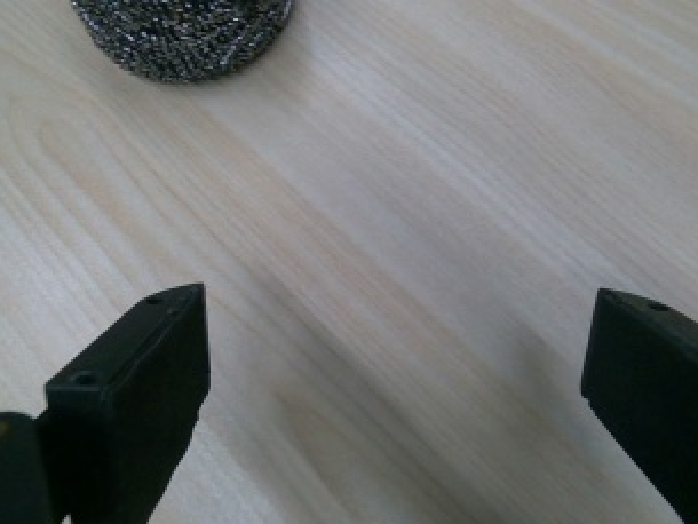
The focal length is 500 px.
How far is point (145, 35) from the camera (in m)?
0.12
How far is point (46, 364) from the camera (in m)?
0.13
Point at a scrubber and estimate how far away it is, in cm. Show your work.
Position in the image: (181, 35)
Endpoints: (94, 42), (273, 42)
Size in pixels = 273 - 94 = 179 px
Physical size ≈ 4.6 cm
Depth = focal length * physical size / size in pixels = 500 * 4.6 / 179 = 12.8 cm
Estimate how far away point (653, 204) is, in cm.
12.0
